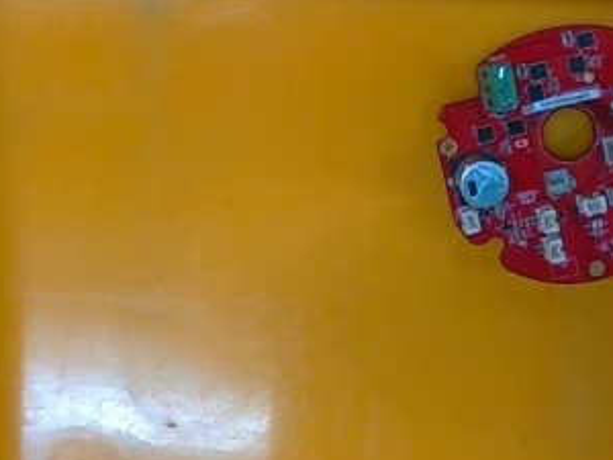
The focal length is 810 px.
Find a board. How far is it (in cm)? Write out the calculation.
Pixel: (571, 152)
Opposite edges: (548, 28), (598, 279)
Size in pixels = sqrt((598 - 548)^2 + (279 - 28)^2) = 256 px
Actual size: about 9.1 cm
Distance from the camera = focal length * actual size / size in pixels = 810 * 9.1 / 256 = 28.8 cm
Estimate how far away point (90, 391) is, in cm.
32.1
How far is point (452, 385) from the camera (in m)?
0.32
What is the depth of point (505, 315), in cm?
30.9
